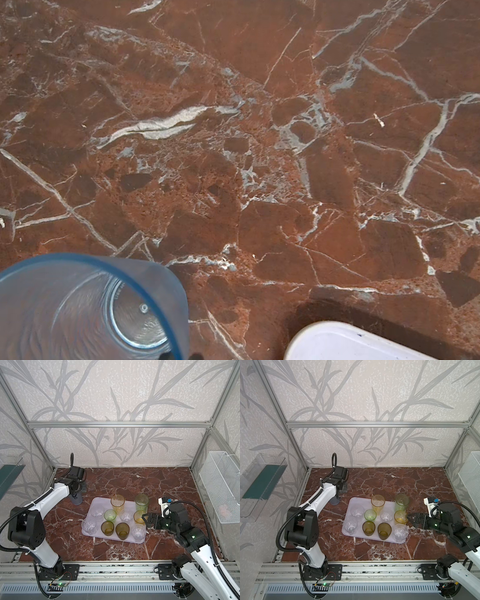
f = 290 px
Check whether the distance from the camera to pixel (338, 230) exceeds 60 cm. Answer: No
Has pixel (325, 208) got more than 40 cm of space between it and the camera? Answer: No
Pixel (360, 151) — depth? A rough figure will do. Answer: Approximately 26 cm
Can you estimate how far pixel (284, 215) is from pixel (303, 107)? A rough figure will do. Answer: Approximately 9 cm
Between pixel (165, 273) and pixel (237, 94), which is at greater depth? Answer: Pixel (237, 94)
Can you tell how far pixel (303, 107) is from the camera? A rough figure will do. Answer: Approximately 26 cm
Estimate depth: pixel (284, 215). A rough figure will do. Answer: Approximately 24 cm
